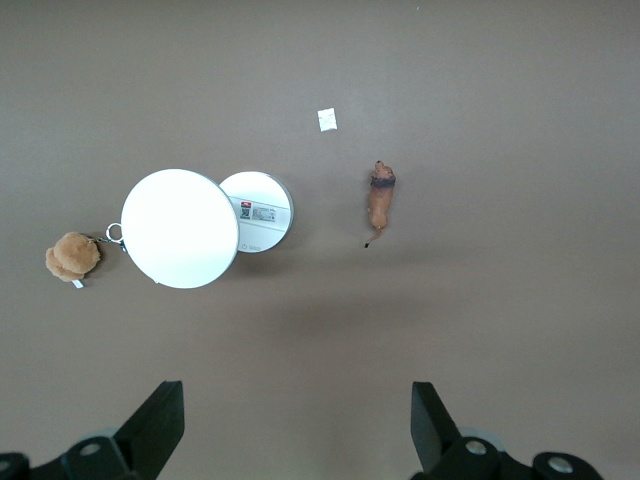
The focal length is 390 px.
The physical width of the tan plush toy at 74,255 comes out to 3.1 in.
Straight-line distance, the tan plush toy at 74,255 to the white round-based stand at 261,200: 11.7 in.
